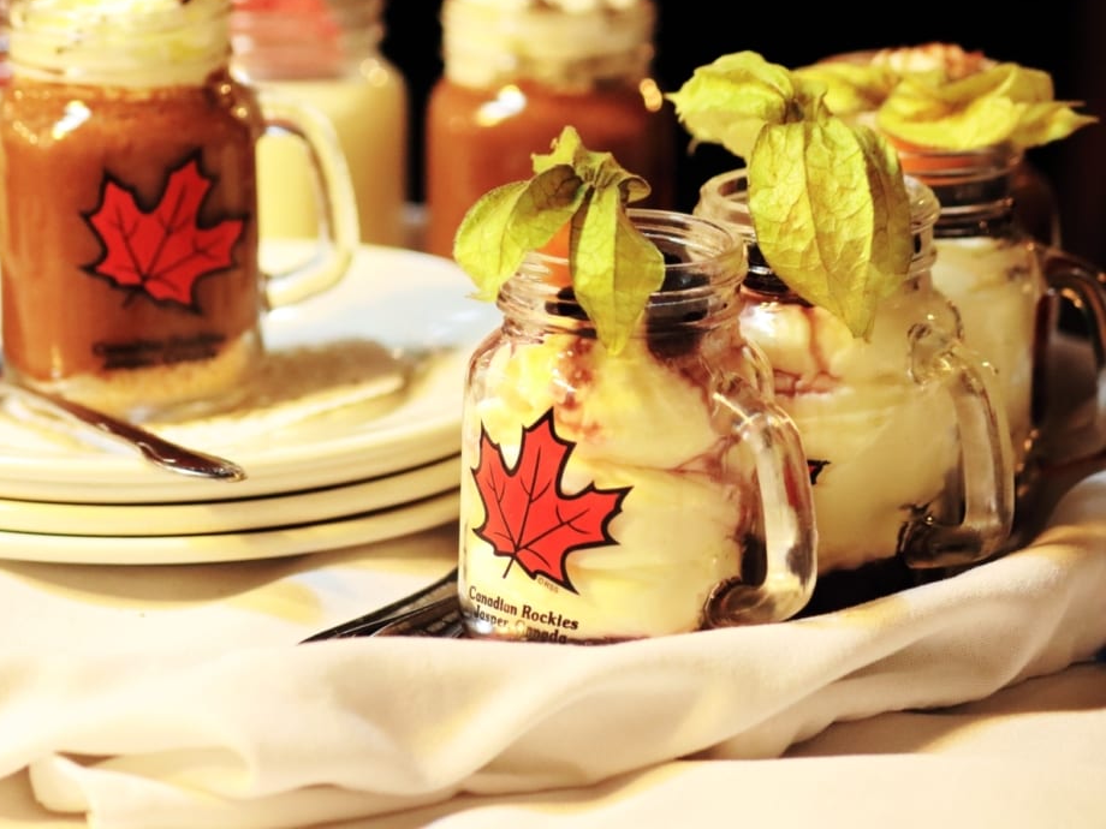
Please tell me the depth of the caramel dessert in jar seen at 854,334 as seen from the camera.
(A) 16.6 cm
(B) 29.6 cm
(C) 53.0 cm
C
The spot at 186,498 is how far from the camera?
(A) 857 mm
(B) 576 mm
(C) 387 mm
B
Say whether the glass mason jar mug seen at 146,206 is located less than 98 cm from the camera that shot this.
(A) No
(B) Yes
B
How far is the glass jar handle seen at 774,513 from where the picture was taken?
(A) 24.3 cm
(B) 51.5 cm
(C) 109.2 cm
B
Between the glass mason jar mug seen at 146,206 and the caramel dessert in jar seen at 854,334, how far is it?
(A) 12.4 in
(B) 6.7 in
B
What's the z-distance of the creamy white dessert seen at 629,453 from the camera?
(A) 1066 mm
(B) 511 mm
B
